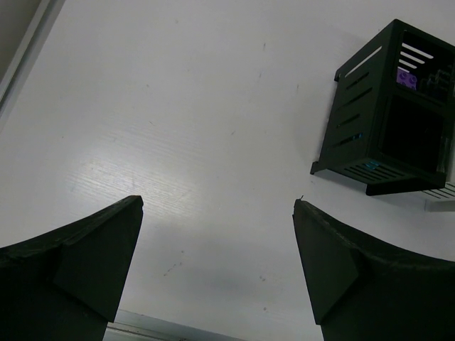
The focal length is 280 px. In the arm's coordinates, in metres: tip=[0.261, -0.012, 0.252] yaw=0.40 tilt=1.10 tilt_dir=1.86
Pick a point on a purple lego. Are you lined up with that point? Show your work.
Purple lego: at (405, 78)
Going straight down, the gripper lands at: (185, 219)
Error right in the picture: about 0.292 m
Error up in the picture: about 0.198 m
Picture right, in the arm's axes = (cos(yaw), sin(yaw)) = (cos(0.40), sin(0.40)) = (0.921, 0.389)
Picture up, in the arm's axes = (-sin(yaw), cos(yaw)) = (-0.389, 0.921)
Move = error right * picture right + error up * picture up = 0.292 * (0.921, 0.389) + 0.198 * (-0.389, 0.921) = (0.192, 0.296) m
Goal = tip + move = (0.261, -0.012) + (0.192, 0.296) = (0.453, 0.284) m
Distance to move = sqrt(0.192^2 + 0.296^2) = 0.353 m
Lined up (within 0.02 m)? 0.353 >= 0.02, so no
